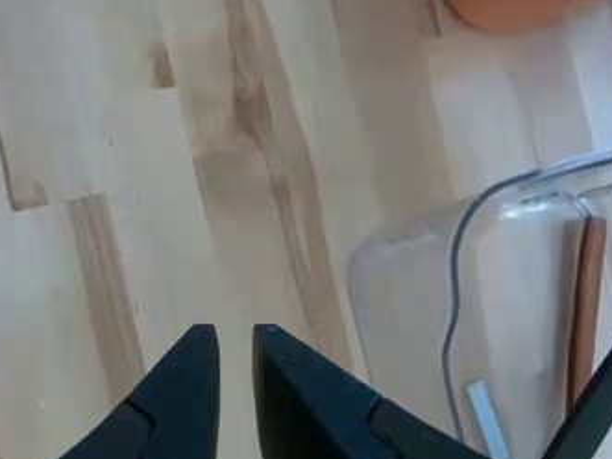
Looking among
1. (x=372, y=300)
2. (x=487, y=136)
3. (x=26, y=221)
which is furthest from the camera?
(x=487, y=136)

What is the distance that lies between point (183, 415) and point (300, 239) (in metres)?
0.234

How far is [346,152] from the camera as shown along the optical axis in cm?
31.5

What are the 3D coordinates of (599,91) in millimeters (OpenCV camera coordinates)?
(157, -75, 369)

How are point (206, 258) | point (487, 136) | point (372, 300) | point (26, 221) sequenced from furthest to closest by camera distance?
point (487, 136)
point (372, 300)
point (206, 258)
point (26, 221)

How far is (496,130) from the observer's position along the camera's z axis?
0.345 m

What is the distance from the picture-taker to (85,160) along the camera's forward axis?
0.887 ft

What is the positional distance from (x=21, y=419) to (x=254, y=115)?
0.590 feet

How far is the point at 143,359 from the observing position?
271mm

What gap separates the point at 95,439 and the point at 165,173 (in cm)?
23.1

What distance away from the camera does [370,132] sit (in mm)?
320

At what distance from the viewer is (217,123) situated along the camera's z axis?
293 millimetres

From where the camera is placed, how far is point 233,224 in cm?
29.2

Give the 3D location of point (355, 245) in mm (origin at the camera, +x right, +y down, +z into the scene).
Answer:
(23, 8, 312)

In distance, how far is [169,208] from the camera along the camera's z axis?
0.282 metres

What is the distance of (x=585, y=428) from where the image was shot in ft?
0.984

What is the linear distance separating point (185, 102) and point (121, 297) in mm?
98

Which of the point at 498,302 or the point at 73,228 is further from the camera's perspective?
the point at 498,302

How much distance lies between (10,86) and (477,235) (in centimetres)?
24.4

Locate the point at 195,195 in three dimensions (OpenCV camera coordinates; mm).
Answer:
(-53, -16, 286)

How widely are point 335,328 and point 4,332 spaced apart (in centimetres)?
15.7

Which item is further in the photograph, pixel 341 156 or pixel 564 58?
pixel 564 58
